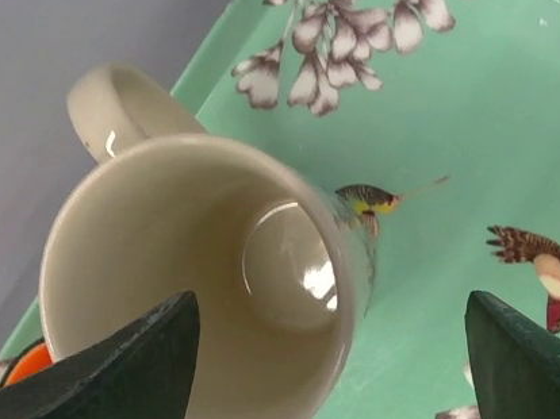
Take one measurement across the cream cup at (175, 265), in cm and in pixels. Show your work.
Physical size ≈ 9.2 cm
Opposite edges: (85, 178), (320, 406)
Size in pixels = √((320 − 85)² + (406 − 178)²) = 327 px
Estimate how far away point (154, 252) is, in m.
0.207
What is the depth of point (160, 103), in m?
0.208
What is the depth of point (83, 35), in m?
0.245
